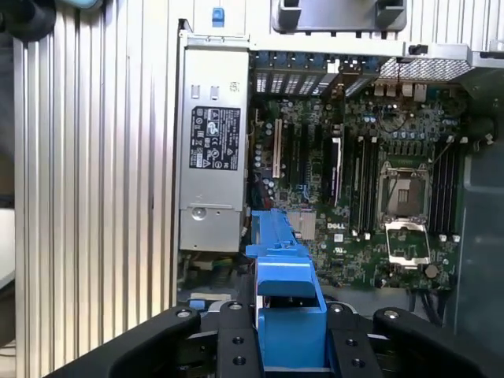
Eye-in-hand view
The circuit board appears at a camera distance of 46.9 cm.
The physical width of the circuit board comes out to 32.2 cm.
